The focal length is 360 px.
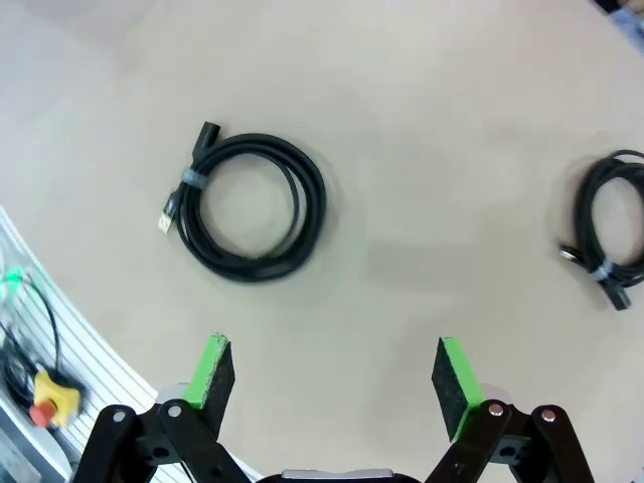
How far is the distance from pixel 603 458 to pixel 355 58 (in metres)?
0.49

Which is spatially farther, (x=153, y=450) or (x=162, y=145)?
(x=162, y=145)

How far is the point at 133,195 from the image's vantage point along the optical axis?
0.31 meters

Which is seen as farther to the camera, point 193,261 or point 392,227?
point 193,261

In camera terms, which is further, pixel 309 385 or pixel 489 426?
pixel 309 385

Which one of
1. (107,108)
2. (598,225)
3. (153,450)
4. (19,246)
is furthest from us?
(19,246)

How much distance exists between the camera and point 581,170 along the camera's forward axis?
0.26 metres

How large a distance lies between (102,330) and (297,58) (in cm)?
32.2

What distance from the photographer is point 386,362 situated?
0.951ft

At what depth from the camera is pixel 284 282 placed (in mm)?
295

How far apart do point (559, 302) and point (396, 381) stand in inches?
6.29

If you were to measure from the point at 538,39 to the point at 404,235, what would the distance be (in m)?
0.23

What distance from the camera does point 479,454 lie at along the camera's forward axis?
77 mm

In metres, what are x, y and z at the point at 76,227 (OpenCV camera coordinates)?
(-0.256, -0.021, 0.317)

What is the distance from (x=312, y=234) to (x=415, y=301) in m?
0.10

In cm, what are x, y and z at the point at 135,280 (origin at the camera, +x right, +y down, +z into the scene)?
(-17.8, 3.0, 31.2)

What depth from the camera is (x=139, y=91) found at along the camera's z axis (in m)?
0.30

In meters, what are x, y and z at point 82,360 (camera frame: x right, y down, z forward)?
(-0.403, 0.187, 0.493)

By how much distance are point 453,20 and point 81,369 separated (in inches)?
27.63

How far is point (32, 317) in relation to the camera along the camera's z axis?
0.50 metres

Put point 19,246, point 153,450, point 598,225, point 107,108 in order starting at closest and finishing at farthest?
point 153,450 < point 598,225 < point 107,108 < point 19,246

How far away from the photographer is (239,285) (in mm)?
300

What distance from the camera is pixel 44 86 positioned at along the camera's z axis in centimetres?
31.4
